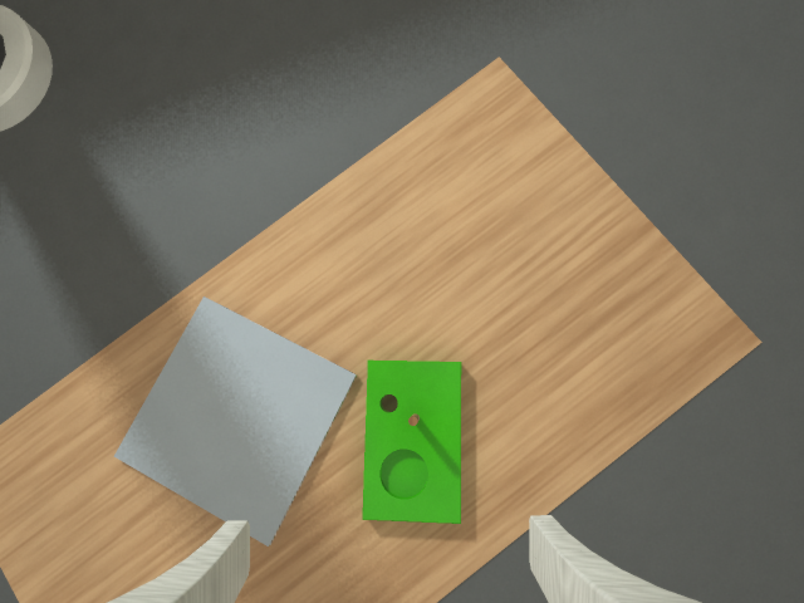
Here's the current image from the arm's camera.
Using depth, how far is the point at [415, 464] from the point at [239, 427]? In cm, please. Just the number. 10.7
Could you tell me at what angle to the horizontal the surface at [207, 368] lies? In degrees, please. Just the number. 0
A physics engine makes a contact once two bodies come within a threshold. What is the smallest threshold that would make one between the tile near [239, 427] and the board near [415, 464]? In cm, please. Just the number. 0.8
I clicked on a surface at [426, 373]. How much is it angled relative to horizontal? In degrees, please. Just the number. 0
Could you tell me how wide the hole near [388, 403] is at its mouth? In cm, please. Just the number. 1.0
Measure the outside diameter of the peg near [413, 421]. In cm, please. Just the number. 0.5
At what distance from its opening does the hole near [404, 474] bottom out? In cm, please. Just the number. 0.5
